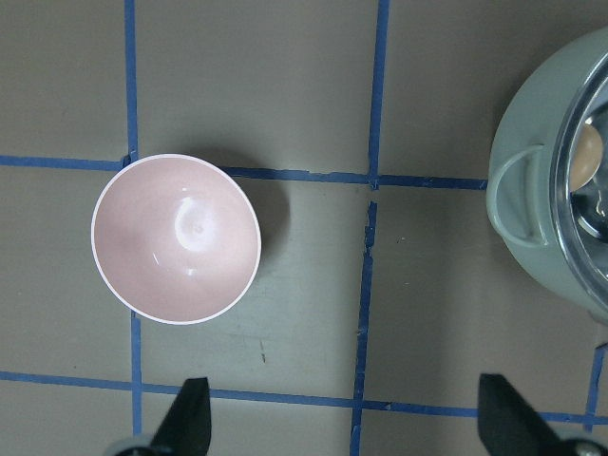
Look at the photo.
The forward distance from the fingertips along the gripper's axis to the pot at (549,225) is 14.7 cm.
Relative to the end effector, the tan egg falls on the right.
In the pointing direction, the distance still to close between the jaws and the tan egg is 19.8 cm.
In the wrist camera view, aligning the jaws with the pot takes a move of 15.2 cm to the right and 4.4 cm up.
